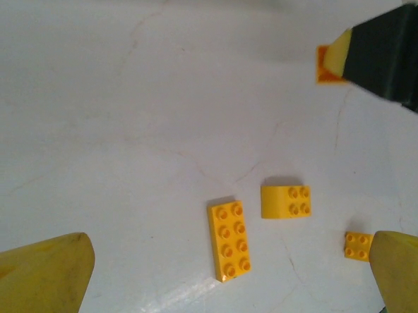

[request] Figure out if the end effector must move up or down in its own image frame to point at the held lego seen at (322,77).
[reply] up
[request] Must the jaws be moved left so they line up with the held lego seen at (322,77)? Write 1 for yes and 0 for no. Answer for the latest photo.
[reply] 0
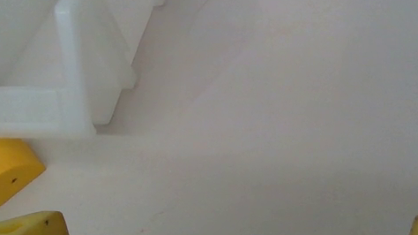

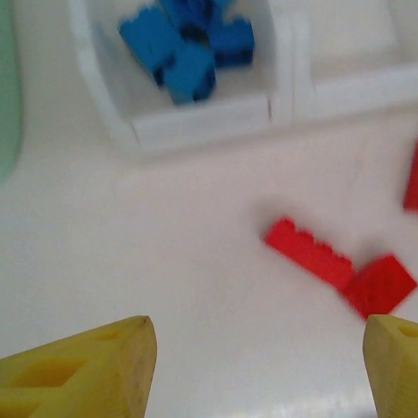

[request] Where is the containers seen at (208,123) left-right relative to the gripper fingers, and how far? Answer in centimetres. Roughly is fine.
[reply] left 3
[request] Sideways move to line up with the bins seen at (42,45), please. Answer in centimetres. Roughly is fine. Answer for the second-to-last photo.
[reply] left 15
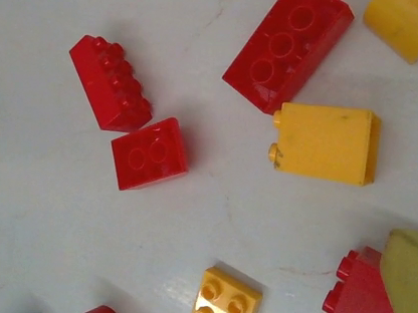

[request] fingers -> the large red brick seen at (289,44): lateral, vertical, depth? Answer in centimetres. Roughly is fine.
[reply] right 5, up 1, forward 12
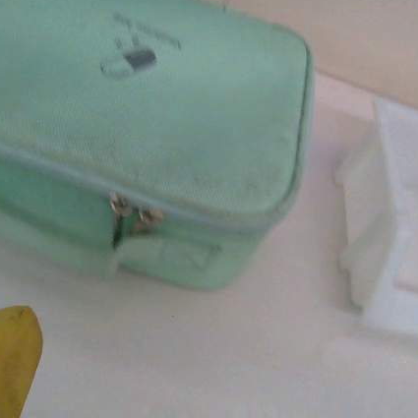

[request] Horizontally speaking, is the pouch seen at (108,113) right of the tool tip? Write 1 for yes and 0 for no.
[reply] 0
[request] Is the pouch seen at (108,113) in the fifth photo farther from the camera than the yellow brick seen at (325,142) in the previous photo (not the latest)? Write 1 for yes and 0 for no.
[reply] 1
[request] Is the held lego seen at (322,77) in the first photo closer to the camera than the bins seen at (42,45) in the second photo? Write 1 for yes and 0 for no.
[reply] 1
